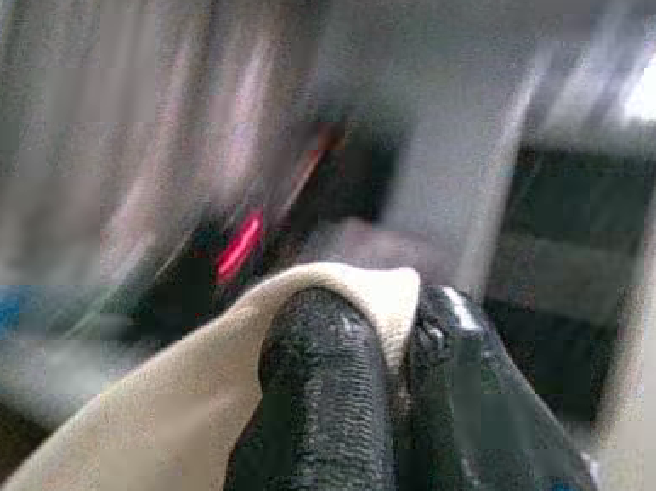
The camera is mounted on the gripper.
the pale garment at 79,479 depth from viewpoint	11.0 cm
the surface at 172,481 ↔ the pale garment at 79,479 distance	1.9 cm
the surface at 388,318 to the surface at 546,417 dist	2.3 cm
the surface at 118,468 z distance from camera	10.6 cm
